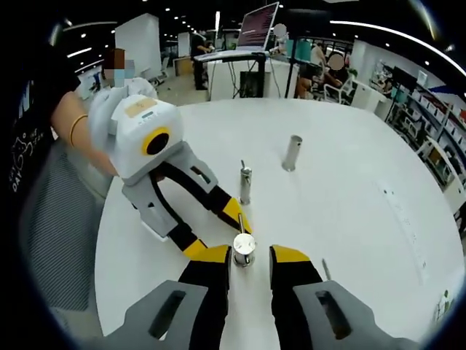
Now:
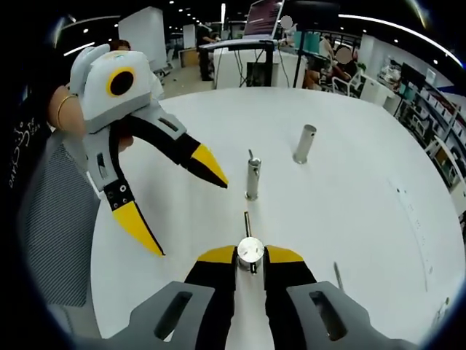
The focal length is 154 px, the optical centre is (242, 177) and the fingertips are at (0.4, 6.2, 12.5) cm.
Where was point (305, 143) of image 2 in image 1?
[292, 152]
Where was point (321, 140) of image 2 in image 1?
[309, 147]
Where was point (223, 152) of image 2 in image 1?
[218, 162]
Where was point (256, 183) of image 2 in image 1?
[248, 189]
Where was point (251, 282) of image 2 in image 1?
[247, 277]
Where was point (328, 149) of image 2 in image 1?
[315, 157]
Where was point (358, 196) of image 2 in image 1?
[344, 198]
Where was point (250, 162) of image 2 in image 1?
[242, 171]
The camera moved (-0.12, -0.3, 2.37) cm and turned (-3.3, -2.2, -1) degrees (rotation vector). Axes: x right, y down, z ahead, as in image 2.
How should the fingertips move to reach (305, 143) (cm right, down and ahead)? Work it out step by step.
In image 1: (292, 152)
Lens distortion: small
With the camera's turn undone = (292, 152) rotated by (3.3, 2.2, 1) degrees = (300, 143)
Shift in x = 300 - 305 = -5 px, too small to triangulate
Depth by eye ~ 21.1 cm
Right of the camera ~ 9.2 cm
Down from the camera ~ -5.0 cm
From the fingertips = (right, down, depth) - fingertips = (9.2, -5.0, 21.1) - (0.4, 6.2, 12.5) = (8.8, -11.2, 8.6) cm
Between the fingers? no
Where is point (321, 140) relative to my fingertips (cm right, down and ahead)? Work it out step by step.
In image 1: (309, 147)
Lens distortion: too large to triangulate
Depth by eye ~ 28.3 cm
Right of the camera ~ 16.2 cm
Down from the camera ~ -7.7 cm
From the fingertips = (right, down, depth) - fingertips = (16.2, -7.7, 28.3) - (0.4, 6.2, 12.5) = (15.8, -13.9, 15.8) cm
Between the fingers? no
